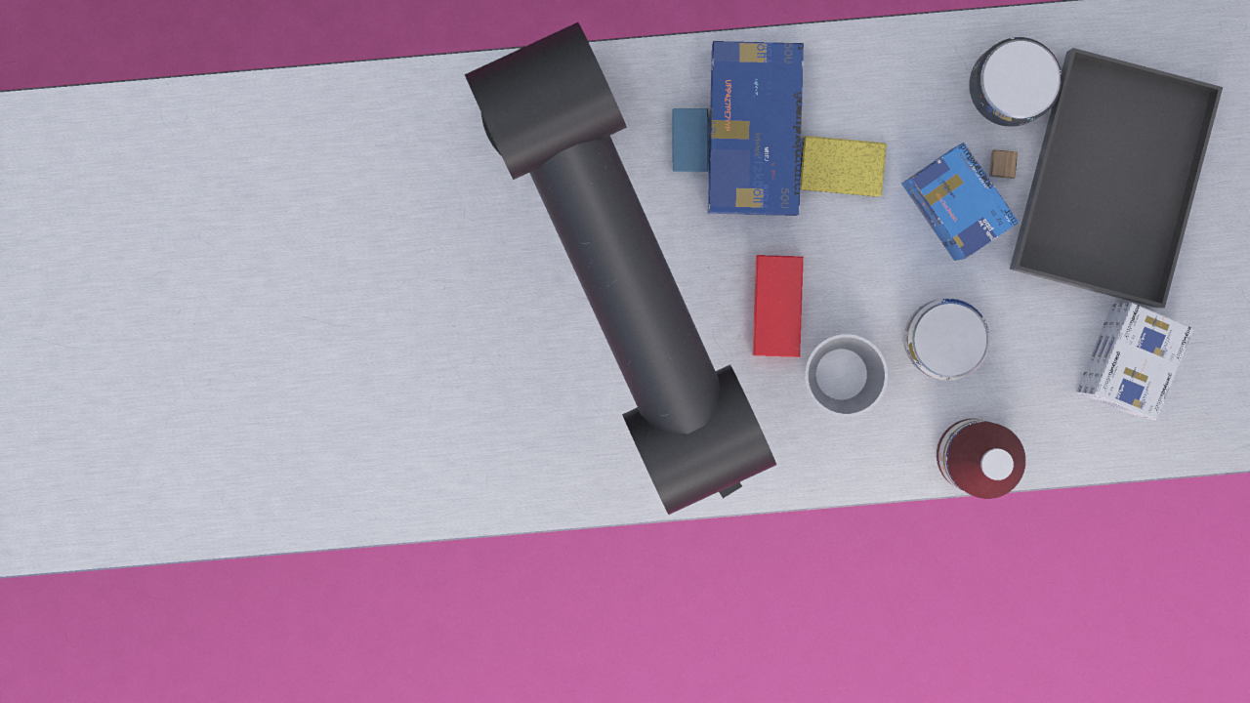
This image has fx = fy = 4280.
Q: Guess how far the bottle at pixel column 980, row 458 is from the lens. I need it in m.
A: 4.17 meters
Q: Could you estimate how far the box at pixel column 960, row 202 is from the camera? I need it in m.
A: 4.28 meters
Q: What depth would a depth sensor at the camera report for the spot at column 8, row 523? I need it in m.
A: 4.44 meters
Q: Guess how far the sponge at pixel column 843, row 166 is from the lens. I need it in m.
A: 4.41 meters
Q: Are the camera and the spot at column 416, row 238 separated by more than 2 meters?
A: yes
